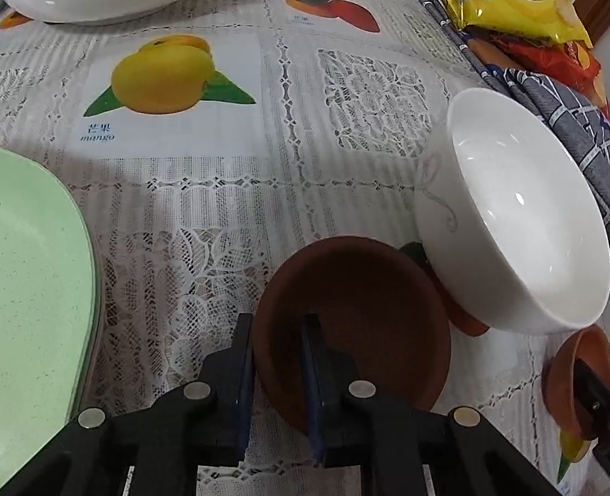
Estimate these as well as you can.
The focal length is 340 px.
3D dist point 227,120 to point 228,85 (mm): 25
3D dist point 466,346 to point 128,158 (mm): 180
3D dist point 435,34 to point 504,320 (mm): 290
